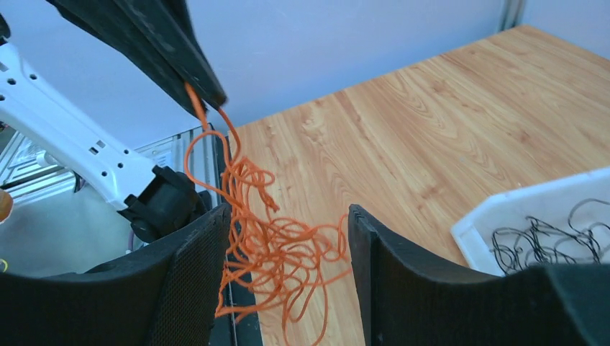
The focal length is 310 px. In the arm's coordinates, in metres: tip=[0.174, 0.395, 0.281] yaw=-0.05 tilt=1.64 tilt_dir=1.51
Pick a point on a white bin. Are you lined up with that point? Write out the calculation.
White bin: at (545, 201)
Where the gripper would land if lowered vertically: below the image
Offset right in the image ≈ 0.243 m
Offset up in the image ≈ 0.126 m
Image right, in the arm's axes = (cos(yaw), sin(yaw)) = (cos(-0.05), sin(-0.05)) = (0.999, -0.050)
Image up, in the arm's axes = (-sin(yaw), cos(yaw)) = (0.050, 0.999)
Move = offset right × image right + offset up × image up = 0.243 × (0.999, -0.050) + 0.126 × (0.050, 0.999) = (0.249, 0.114) m
New position = tip + move = (0.174, 0.395) + (0.249, 0.114) = (0.423, 0.509) m
Distance to move = √(0.249² + 0.114²) = 0.274 m
Lined up (within 0.02 m)? 0.274 ≥ 0.02, so no
